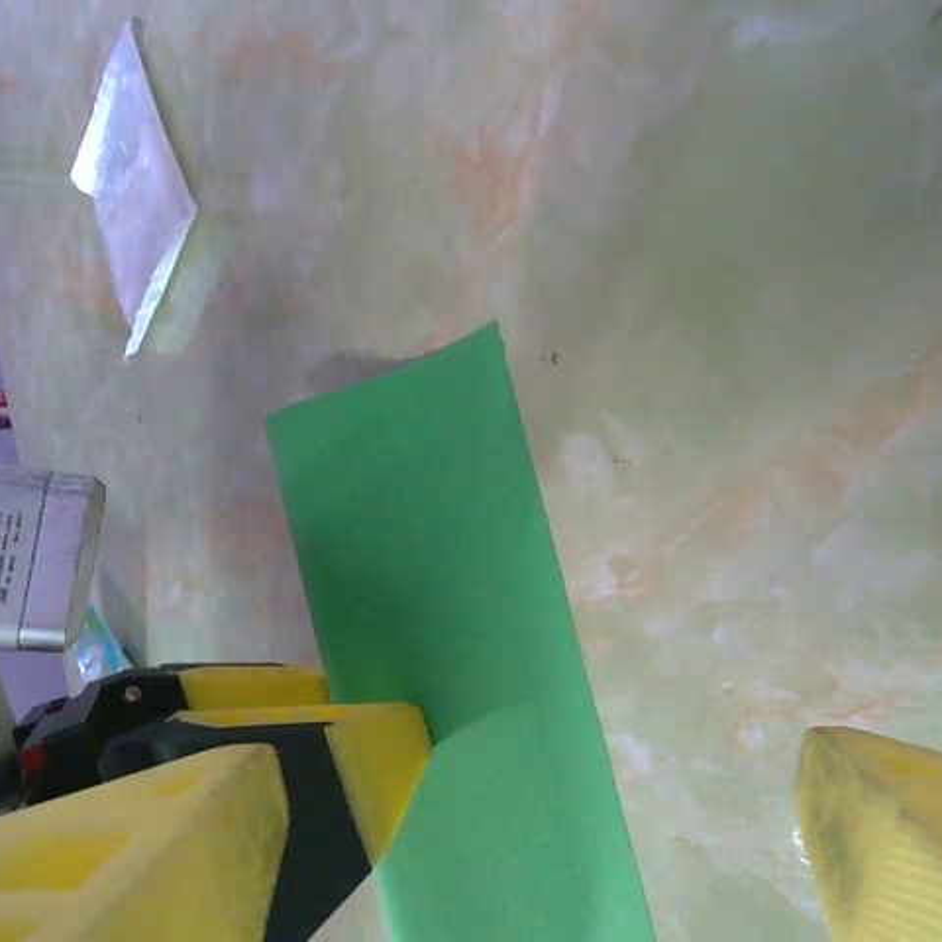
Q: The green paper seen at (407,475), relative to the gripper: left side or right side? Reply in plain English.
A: I'd say left.
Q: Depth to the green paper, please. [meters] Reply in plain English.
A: Estimated at 0.219 meters.
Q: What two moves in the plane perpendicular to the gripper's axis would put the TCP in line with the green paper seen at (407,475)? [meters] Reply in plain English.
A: It's 0.035 meters left and 0.021 meters down in the gripper's frame.
